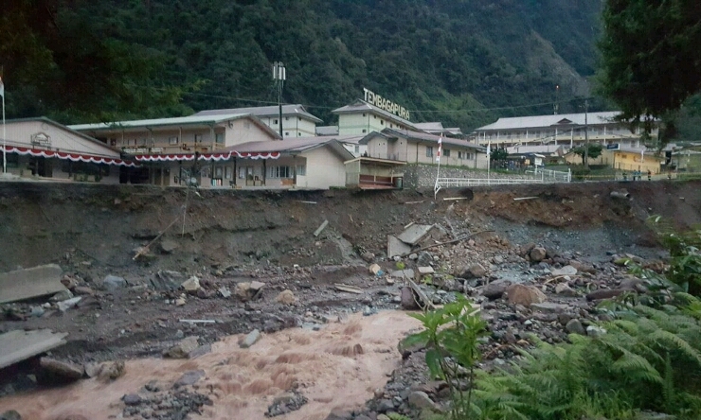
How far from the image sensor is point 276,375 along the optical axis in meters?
10.7

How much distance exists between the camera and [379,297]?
1819 centimetres

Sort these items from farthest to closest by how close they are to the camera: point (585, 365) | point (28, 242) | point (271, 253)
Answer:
1. point (271, 253)
2. point (28, 242)
3. point (585, 365)

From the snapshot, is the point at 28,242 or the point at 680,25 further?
the point at 28,242

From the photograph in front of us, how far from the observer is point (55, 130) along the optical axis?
26.5 m

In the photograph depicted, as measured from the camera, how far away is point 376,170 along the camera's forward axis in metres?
31.0

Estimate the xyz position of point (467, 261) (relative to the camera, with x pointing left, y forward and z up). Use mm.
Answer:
(-5709, 23141, -2519)

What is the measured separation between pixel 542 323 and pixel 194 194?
17.4 m

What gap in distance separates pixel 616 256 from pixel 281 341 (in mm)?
18907

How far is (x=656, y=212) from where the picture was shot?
2700 cm

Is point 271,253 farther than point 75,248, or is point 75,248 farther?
point 271,253

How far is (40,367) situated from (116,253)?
31.6 feet

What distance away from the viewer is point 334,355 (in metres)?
11.9

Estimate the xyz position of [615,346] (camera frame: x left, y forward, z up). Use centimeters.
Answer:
(-285, 511, -147)

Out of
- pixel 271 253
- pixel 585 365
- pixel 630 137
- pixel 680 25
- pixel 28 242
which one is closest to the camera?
pixel 585 365

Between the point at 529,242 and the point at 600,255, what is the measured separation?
3.56 metres

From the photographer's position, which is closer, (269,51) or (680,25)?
(680,25)

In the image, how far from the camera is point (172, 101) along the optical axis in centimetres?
762

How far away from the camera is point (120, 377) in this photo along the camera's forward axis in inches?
426

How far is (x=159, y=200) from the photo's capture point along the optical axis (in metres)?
22.1

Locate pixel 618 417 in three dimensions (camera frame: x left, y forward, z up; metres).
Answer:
(-2.41, 4.28, -1.88)

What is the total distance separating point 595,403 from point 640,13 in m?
9.58

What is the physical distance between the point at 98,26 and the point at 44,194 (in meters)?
16.3
